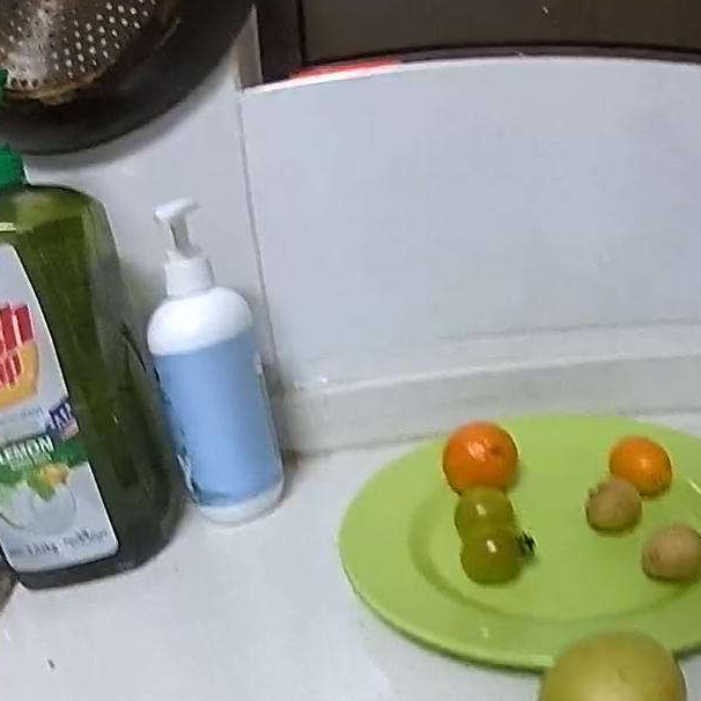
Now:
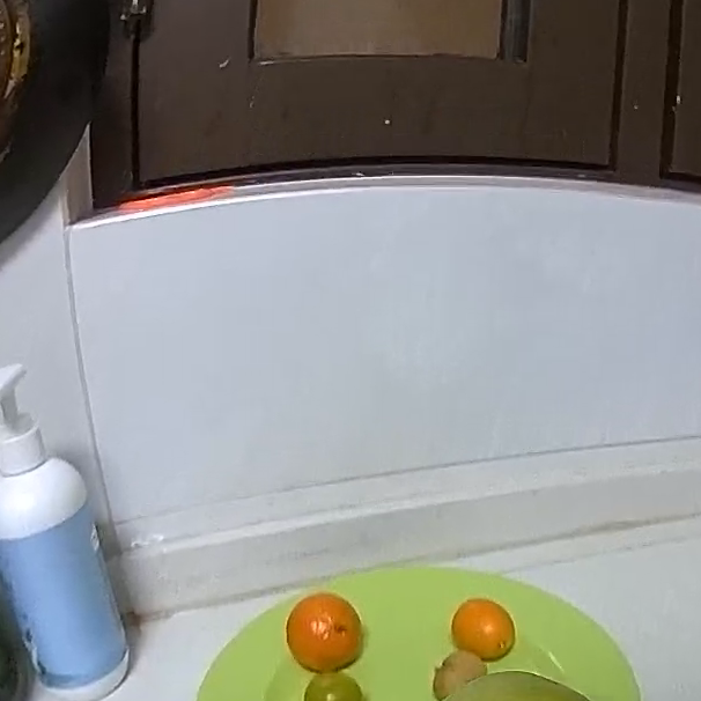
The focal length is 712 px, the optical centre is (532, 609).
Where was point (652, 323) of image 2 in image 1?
out of view
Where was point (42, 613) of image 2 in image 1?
[199, 430]
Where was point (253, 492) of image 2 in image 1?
[419, 341]
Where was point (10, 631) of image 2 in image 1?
[167, 450]
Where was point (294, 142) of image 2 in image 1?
[456, 27]
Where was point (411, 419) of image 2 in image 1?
[576, 278]
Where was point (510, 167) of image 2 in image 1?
[668, 54]
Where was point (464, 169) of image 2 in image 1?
[623, 54]
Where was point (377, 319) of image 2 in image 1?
[542, 181]
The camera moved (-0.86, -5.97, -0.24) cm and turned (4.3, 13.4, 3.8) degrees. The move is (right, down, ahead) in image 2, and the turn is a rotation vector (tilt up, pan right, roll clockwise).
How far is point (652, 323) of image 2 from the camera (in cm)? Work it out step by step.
In image 1: out of view, so can't triangulate
Depth: about 47.4 cm
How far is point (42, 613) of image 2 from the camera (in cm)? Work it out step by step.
In image 1: (199, 430)
Lens distortion: too large to triangulate
Depth: about 30.3 cm
